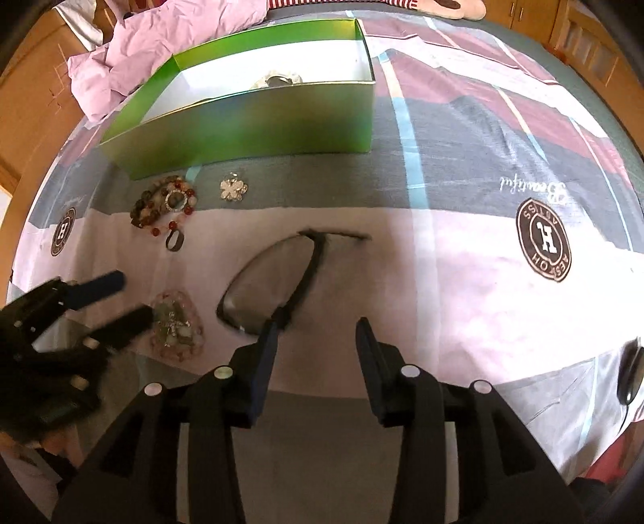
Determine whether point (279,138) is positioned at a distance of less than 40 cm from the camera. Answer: Yes
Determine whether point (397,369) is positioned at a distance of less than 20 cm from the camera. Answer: Yes
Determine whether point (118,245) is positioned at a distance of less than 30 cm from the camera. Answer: Yes
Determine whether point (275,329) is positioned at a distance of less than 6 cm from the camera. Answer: No
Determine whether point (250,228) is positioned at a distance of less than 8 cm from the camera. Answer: No
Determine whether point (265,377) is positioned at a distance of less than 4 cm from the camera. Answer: No
